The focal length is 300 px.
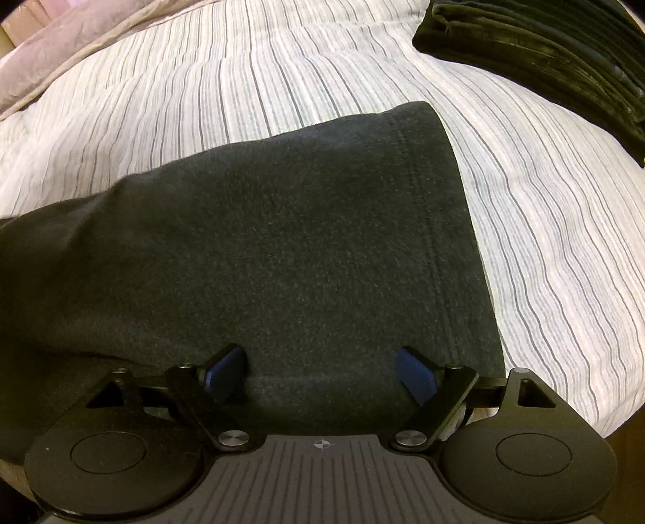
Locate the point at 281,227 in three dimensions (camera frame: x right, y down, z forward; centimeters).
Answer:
(-1.7, -2.2, 12.6)

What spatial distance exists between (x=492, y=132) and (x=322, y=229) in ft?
0.540

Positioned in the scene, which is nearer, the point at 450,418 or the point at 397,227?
the point at 450,418

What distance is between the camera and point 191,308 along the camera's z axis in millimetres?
118

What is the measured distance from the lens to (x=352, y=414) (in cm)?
10.5

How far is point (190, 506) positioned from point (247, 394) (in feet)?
0.239

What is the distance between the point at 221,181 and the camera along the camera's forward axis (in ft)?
0.431

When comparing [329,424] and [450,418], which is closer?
[450,418]

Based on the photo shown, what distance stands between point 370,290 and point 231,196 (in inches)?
2.92

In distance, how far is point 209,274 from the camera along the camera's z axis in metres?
0.122

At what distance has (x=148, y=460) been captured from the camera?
4.4 cm

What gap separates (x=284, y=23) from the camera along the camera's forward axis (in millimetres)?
252

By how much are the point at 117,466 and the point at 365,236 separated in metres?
0.116

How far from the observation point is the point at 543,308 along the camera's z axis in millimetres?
146

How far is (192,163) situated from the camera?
0.451 feet

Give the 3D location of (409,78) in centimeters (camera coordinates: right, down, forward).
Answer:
(7.4, -17.0, 20.5)

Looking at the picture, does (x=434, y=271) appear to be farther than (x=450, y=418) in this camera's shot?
Yes
